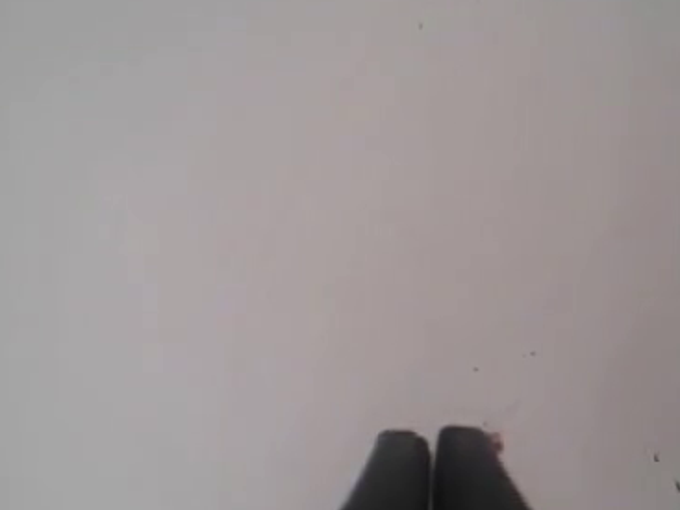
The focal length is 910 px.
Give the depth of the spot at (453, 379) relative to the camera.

27.6 cm

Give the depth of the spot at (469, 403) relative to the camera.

27.5 cm

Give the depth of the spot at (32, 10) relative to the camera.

30.4 cm

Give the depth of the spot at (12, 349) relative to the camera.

29.3 cm

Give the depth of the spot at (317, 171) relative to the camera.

28.6 cm

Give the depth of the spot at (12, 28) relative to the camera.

30.4 cm

